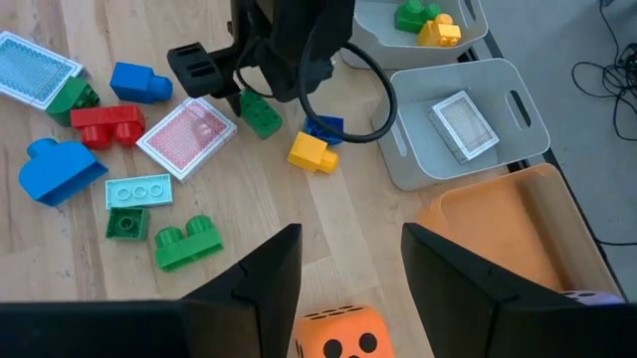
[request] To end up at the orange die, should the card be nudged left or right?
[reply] Right
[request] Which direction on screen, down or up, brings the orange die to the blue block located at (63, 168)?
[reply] Up
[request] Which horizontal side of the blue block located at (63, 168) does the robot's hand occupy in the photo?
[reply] Right
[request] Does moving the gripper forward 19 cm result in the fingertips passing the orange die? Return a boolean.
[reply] True
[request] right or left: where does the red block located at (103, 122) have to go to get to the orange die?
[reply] Right
